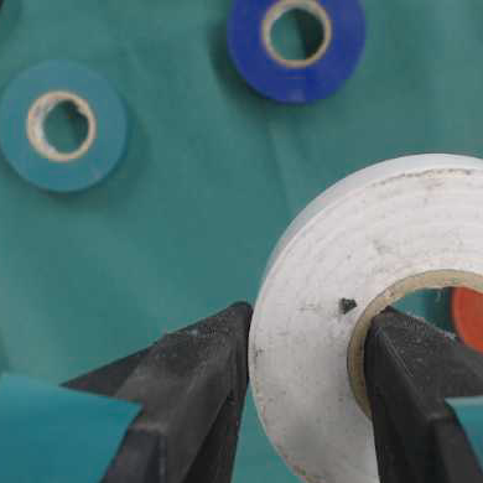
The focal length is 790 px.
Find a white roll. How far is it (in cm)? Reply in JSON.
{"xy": [420, 222], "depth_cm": 13.6}
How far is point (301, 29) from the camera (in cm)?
45.0
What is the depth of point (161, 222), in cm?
46.3
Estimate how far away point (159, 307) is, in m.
0.47
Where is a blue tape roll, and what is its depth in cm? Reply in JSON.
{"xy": [287, 81], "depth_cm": 43.8}
